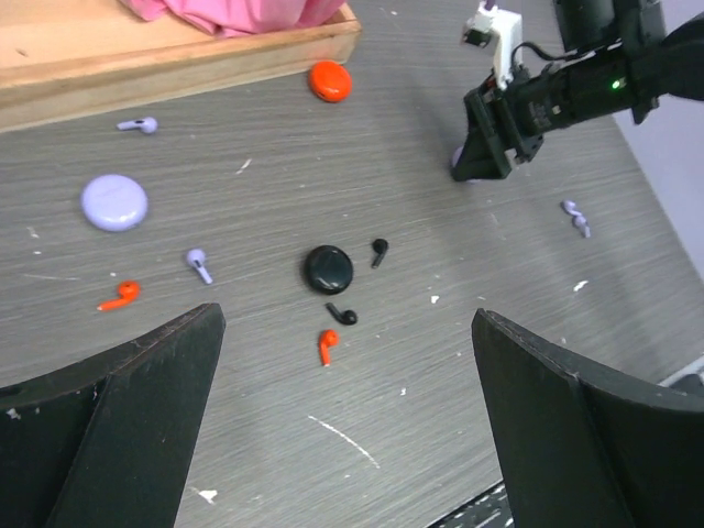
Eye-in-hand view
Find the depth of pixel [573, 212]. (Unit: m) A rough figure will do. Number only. 0.60
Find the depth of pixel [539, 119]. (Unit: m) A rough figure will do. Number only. 0.43
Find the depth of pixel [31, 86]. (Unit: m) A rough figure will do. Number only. 0.33
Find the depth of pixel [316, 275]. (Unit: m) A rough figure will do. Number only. 0.40
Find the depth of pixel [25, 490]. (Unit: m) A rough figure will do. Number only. 0.06
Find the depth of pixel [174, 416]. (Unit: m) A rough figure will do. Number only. 0.11
